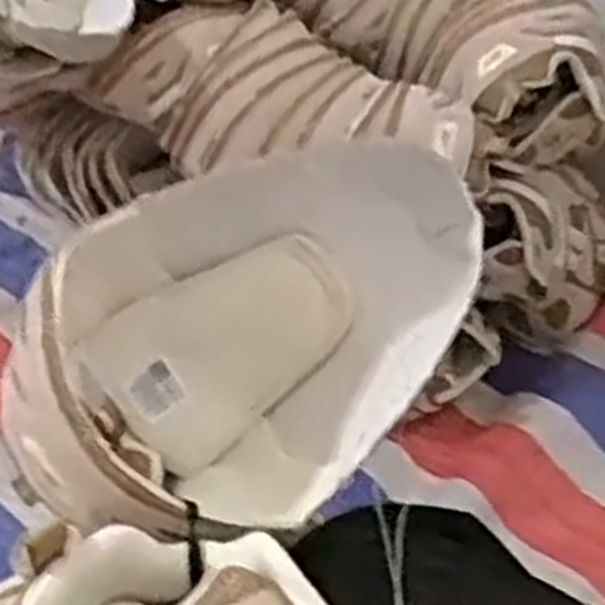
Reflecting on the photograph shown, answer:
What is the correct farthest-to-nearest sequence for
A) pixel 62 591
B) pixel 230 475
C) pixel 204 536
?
pixel 230 475, pixel 204 536, pixel 62 591

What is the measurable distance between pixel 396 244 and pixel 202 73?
1.459 feet

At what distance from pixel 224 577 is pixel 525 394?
0.623m

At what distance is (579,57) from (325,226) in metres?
0.417

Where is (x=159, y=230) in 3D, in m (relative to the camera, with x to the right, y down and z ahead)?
(-0.068, -0.035, 0.555)

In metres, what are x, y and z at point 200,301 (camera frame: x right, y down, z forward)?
(-0.050, 0.000, 0.572)

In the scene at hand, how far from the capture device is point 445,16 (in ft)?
3.337

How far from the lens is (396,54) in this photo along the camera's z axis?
41.19 inches

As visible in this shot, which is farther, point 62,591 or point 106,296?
point 106,296

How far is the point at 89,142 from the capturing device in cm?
110.2

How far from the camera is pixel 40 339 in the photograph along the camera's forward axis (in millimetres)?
488

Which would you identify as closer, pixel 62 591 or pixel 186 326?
pixel 62 591

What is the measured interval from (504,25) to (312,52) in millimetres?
171

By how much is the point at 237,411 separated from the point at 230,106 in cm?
42.6

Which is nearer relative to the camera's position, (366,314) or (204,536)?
(204,536)

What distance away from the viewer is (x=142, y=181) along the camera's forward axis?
1093 millimetres

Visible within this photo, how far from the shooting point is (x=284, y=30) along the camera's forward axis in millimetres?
1009

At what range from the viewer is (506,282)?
97.4 cm

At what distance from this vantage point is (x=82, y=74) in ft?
3.403

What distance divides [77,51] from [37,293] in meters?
0.485

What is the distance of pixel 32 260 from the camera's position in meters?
1.300

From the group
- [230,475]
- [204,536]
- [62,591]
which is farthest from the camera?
[230,475]

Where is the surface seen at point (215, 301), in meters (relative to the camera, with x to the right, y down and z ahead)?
(-0.043, 0.000, 0.574)
